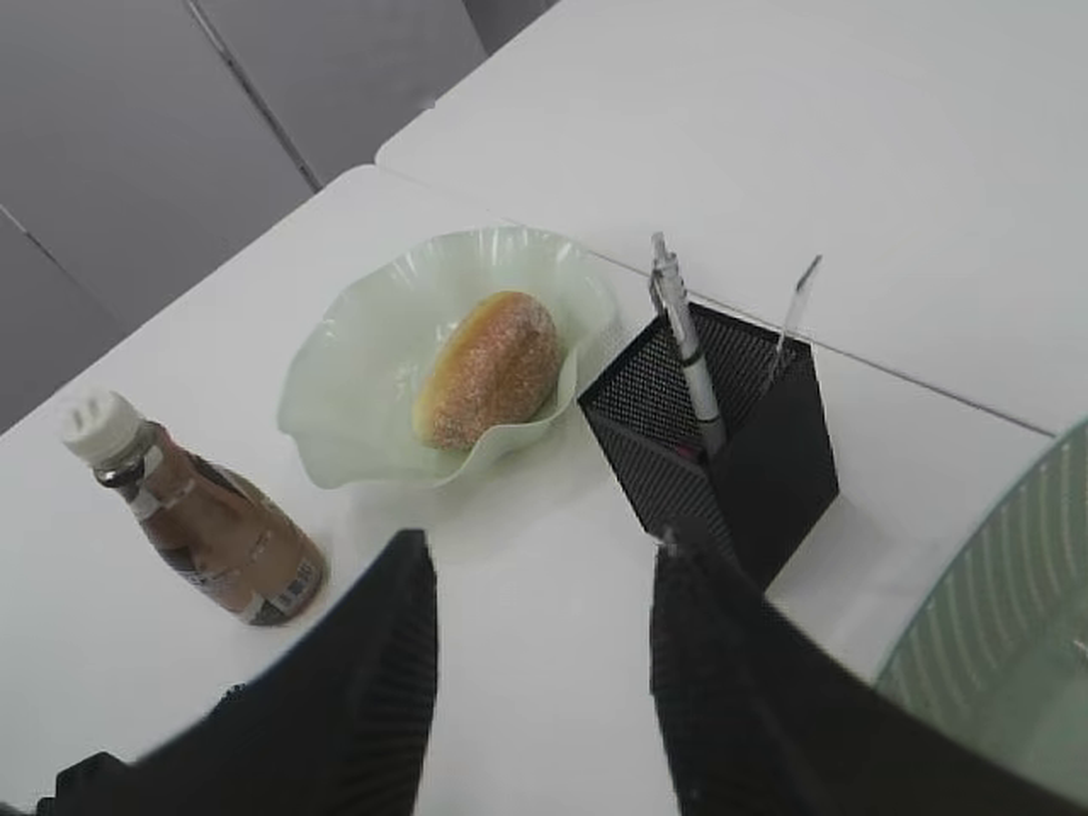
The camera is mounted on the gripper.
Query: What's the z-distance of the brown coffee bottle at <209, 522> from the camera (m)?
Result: 0.421 m, roughly.
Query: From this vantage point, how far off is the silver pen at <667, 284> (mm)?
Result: Estimated at 365 mm.
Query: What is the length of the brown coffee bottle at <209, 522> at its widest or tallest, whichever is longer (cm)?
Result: My estimate is 16.2 cm.
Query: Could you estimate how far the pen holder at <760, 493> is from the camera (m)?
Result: Approximately 0.350 m.
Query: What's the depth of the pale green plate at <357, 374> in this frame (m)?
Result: 0.568 m, roughly.
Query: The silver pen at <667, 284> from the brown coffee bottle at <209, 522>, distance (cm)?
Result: Roughly 25.5 cm.
